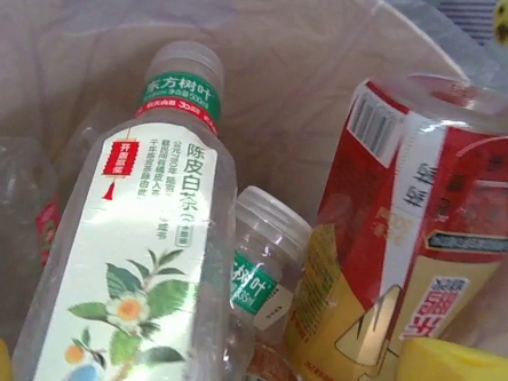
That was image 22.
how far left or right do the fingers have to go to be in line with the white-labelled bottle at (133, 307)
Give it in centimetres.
left by 2.0 cm

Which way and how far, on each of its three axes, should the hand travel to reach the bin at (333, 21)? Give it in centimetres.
right by 6.1 cm; up by 5.3 cm; forward by 15.3 cm

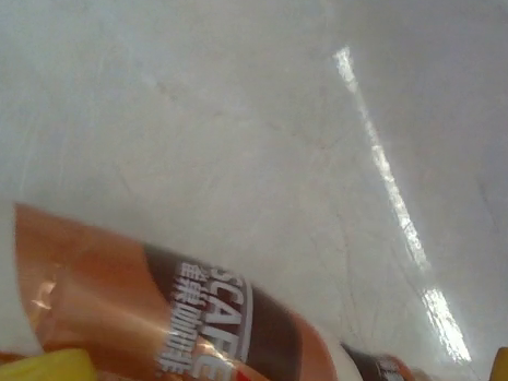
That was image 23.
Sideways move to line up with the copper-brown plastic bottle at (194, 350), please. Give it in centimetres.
left by 2.1 cm

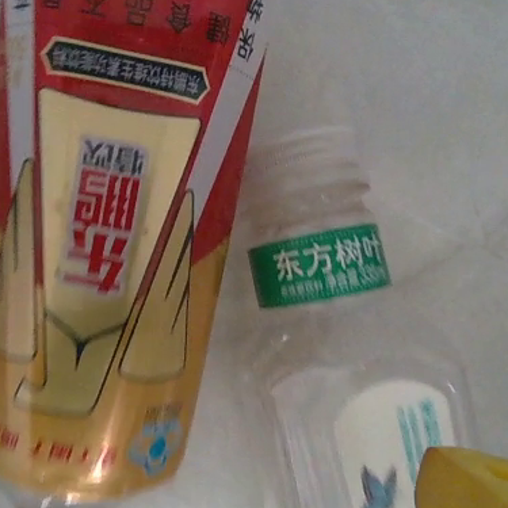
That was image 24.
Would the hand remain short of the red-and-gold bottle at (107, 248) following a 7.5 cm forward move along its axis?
no

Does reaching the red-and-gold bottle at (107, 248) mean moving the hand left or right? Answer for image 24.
left

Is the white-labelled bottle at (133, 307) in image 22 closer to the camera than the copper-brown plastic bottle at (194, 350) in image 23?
no

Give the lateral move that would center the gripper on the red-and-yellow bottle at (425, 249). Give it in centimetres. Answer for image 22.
right by 7.6 cm

